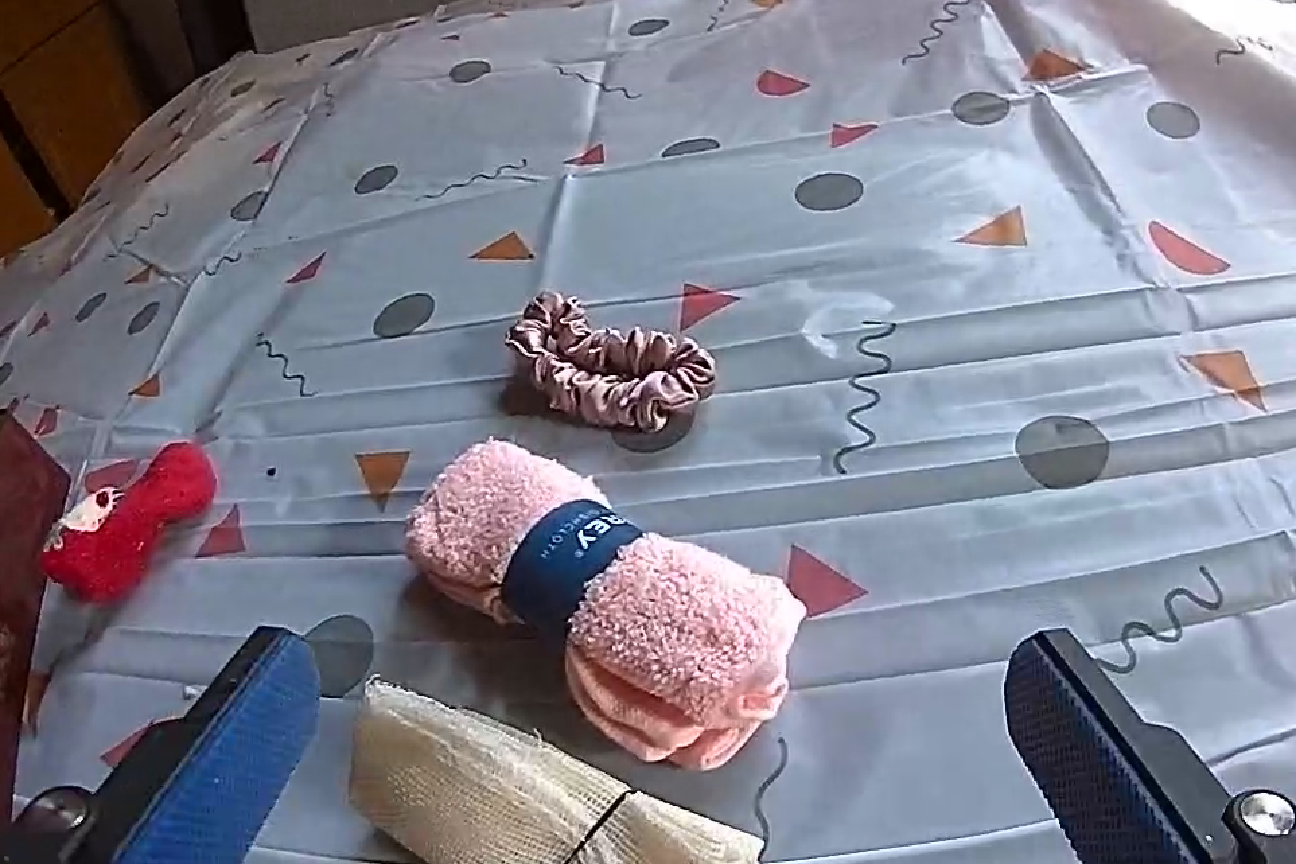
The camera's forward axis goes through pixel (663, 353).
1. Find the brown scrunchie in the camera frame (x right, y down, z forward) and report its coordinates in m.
(-0.010, -0.005, 0.294)
